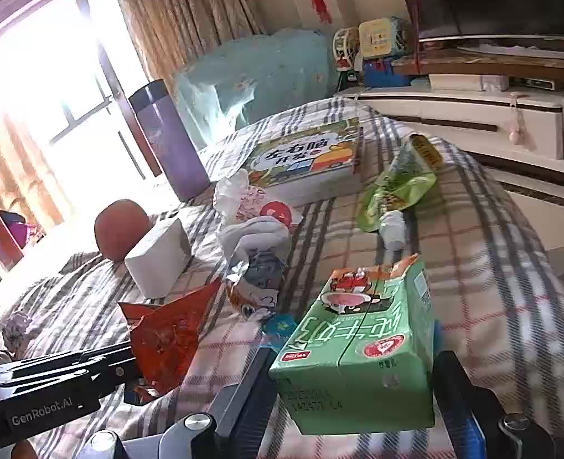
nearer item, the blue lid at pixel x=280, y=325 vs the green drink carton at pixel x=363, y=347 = green drink carton
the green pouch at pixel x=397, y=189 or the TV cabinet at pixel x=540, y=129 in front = green pouch
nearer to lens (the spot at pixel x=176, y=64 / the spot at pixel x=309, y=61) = spot at pixel x=309, y=61
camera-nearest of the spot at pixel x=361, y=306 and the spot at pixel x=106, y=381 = spot at pixel x=361, y=306
